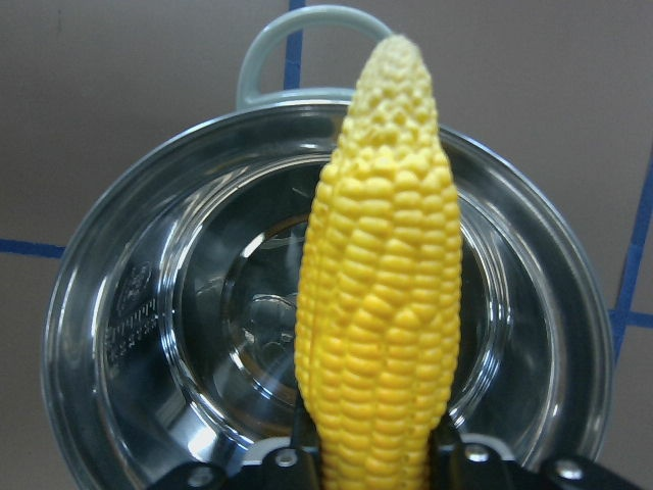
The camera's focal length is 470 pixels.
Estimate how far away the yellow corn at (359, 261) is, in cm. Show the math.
Real span ≈ 4.2 cm
Edge pixels: (303, 260), (460, 265)
Span in pixels = √((460 − 303)² + (265 − 260)²) = 157 px
Distance from the camera = focal length × real span ÷ span in pixels = 470 × 4.2 ÷ 157 = 12.6 cm
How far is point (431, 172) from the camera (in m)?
0.111
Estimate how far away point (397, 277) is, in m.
0.114
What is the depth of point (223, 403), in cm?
29.2
